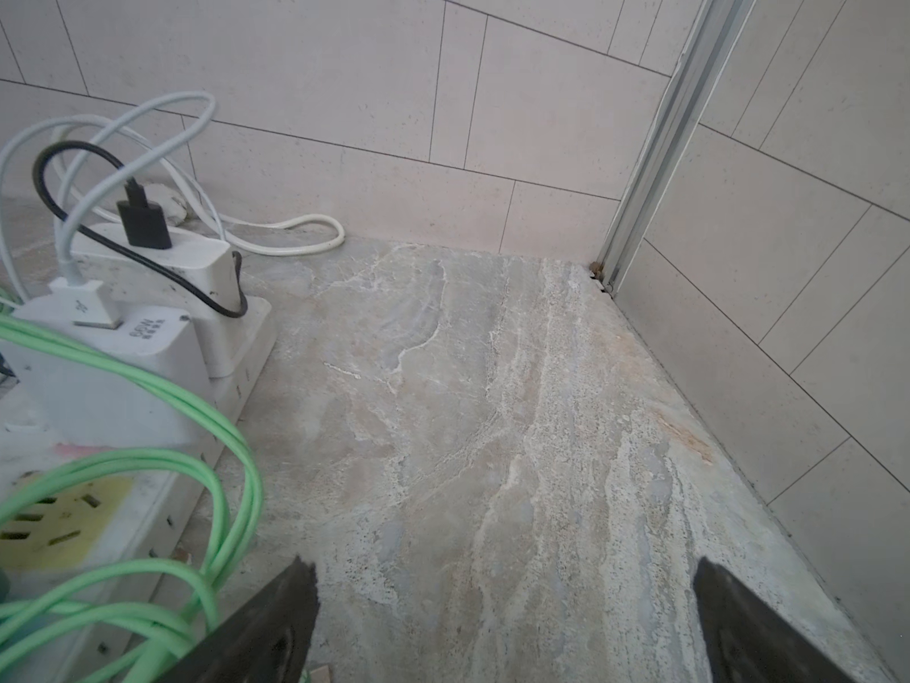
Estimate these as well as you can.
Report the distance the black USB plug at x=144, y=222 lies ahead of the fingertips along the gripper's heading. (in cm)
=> 11cm
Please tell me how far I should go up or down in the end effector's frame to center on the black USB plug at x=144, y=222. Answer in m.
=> Up: 0.07m
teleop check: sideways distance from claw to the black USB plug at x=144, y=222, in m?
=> Left: 0.15m
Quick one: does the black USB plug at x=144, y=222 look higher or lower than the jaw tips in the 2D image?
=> Higher
